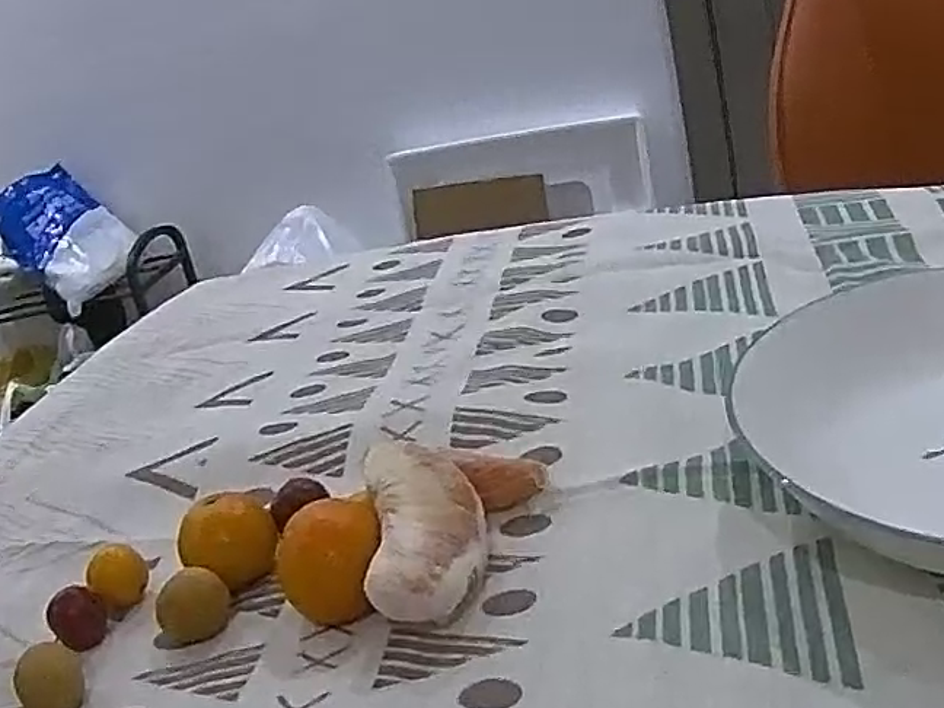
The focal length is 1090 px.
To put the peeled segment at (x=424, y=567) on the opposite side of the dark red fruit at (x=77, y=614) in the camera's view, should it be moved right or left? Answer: left
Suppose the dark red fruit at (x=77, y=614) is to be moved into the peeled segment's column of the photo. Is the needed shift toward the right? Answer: yes
